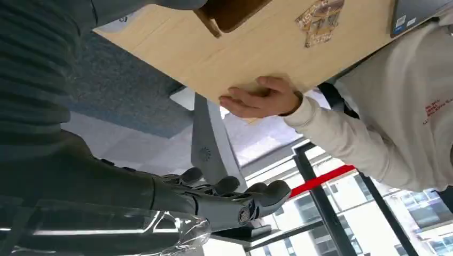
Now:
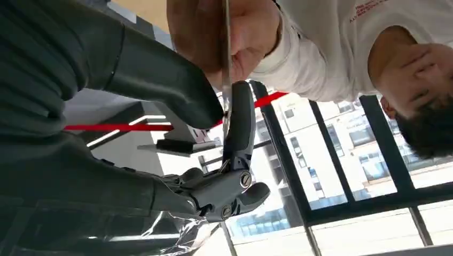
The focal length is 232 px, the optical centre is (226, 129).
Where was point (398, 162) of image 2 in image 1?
out of view
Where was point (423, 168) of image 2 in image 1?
out of view
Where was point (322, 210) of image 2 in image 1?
out of view
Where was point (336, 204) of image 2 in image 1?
out of view
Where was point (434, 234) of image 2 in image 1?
out of view
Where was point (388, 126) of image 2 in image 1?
out of view
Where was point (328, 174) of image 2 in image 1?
out of view
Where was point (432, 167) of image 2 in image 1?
out of view
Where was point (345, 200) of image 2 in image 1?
out of view
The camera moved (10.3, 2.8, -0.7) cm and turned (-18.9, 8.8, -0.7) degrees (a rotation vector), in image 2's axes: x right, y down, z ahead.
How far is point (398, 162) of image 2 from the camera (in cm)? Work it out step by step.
Match in image 1: out of view, so can't triangulate
Estimated depth ≈ 288.3 cm
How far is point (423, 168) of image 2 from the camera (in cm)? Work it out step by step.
Match in image 1: out of view, so can't triangulate
Estimated depth ≈ 287.5 cm
